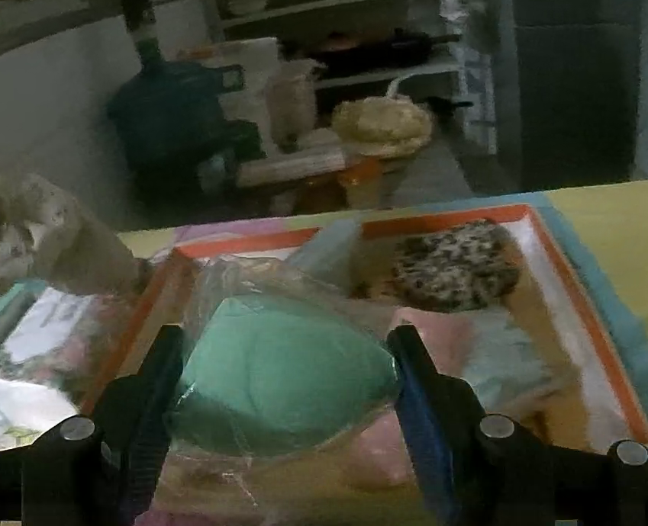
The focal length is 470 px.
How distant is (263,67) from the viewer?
50.38 inches

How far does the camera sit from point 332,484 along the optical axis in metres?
0.223

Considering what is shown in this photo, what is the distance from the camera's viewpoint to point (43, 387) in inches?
9.25

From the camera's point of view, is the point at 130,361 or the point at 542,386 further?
the point at 130,361

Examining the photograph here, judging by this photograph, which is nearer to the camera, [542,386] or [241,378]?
[241,378]

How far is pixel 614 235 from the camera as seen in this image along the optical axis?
34.4cm

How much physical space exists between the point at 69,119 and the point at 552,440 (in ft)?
3.215

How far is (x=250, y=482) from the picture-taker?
22.7 centimetres

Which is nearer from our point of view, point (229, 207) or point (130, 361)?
point (130, 361)

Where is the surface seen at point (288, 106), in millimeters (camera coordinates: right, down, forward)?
(-109, -487, 1406)

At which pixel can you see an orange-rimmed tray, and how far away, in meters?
(561, 303), 0.281 meters

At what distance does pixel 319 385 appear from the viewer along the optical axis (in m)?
0.098

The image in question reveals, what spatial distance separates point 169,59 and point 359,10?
1013 millimetres

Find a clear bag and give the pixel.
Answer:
(278,378)

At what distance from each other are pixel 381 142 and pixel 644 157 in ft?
5.027

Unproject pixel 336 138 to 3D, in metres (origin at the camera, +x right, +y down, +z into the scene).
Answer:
(0.038, -0.350, 1.291)

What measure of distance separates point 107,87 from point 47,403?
0.966 metres

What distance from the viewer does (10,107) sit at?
66.4 cm

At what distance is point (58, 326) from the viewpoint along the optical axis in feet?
0.902
